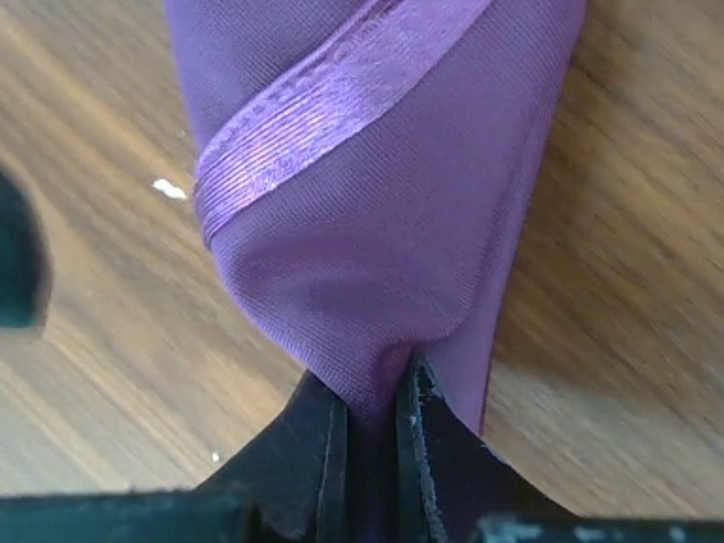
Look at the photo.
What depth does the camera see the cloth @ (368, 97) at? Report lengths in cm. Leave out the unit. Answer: 9.9
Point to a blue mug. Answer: blue mug not found
